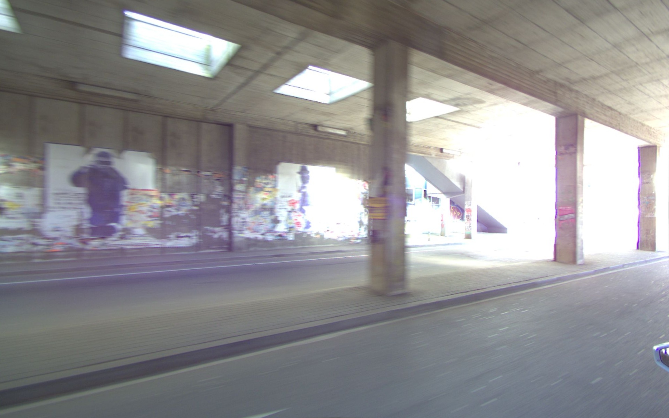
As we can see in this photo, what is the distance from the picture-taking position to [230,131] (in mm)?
12496

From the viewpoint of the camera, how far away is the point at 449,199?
2491cm

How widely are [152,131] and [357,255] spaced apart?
305 inches

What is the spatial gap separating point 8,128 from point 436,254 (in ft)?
43.4

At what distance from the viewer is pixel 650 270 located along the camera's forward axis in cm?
909

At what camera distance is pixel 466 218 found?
808 inches

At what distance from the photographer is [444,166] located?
65.5 ft

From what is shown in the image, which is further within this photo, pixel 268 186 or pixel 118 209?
pixel 268 186

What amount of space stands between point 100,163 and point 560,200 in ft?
44.7

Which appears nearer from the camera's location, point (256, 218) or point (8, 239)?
point (8, 239)

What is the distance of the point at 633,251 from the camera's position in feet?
40.1

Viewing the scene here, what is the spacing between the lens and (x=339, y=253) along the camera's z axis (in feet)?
40.5

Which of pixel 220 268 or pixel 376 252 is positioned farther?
pixel 220 268

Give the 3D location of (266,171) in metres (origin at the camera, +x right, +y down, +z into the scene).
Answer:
(-2.73, -1.49, 13.27)

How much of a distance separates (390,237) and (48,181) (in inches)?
392

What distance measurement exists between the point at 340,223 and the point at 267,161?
4.27 meters

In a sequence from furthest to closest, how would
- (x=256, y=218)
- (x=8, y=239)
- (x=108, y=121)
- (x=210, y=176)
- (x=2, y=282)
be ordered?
(x=256, y=218)
(x=210, y=176)
(x=108, y=121)
(x=8, y=239)
(x=2, y=282)

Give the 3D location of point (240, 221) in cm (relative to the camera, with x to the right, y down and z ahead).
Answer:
(-354, 33, 1255)

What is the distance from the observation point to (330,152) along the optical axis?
15.0 metres

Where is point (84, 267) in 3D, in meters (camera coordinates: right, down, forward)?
(-6.67, 1.42, 9.08)

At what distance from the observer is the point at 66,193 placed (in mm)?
9910

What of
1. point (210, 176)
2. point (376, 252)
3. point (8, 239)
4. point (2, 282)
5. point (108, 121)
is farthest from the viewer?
point (210, 176)

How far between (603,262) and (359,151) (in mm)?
9855
